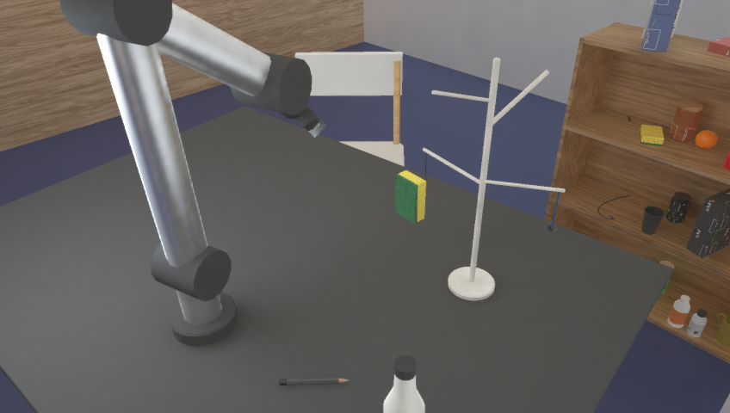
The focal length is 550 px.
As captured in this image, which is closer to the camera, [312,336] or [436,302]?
[312,336]

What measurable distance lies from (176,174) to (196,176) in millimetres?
753

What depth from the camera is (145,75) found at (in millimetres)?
798

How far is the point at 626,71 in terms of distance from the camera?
203.1cm

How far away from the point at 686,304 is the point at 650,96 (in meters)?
0.761

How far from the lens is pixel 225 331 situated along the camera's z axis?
1086 mm

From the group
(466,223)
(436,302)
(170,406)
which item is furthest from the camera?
(466,223)

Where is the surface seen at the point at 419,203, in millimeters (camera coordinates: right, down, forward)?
(121, -7, 1215)

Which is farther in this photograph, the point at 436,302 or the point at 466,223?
the point at 466,223

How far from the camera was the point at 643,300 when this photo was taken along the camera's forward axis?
1158 millimetres

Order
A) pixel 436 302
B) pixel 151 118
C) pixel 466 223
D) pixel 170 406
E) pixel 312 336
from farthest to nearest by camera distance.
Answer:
pixel 466 223, pixel 436 302, pixel 312 336, pixel 170 406, pixel 151 118

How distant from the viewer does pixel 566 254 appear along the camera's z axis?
4.239ft

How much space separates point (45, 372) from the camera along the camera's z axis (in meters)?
1.034

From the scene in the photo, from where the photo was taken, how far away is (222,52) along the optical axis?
0.864 metres

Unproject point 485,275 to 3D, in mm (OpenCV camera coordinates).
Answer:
(265, 153, 1214)

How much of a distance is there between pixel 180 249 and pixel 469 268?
622 mm

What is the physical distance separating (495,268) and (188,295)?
26.20 inches

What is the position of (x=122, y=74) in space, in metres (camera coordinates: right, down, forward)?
(-0.347, -0.189, 0.789)

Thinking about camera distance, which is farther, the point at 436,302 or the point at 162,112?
the point at 436,302

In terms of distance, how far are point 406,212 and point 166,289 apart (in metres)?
0.561

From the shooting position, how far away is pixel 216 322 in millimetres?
1084

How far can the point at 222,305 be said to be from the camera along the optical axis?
112.2 cm

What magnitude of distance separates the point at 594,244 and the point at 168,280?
3.160 ft
